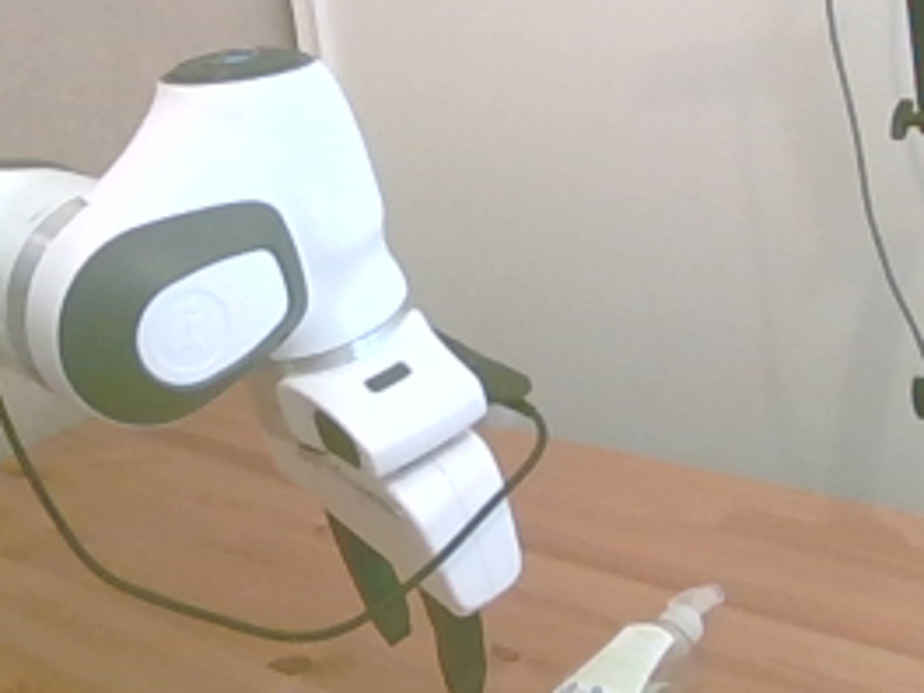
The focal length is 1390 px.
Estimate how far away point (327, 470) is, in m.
0.694
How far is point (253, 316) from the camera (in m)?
0.565
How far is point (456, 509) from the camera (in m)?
0.601
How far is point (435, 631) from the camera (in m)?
0.680
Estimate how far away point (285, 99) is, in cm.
58.3
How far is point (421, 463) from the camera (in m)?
0.604
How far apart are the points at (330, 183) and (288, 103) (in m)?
0.040
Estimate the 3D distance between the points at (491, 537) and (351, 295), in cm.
12.3
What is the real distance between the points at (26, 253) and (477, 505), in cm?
22.0
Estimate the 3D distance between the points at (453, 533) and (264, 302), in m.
0.133
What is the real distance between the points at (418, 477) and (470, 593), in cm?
5.8
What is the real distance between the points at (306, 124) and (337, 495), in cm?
20.9
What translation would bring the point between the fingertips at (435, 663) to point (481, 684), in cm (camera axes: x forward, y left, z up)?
-3.1, -2.3, -0.1
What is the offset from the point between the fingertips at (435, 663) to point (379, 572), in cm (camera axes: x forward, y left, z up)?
0.5, 3.0, 4.7
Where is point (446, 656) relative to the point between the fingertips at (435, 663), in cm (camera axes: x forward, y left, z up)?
-5.5, -0.4, 2.1
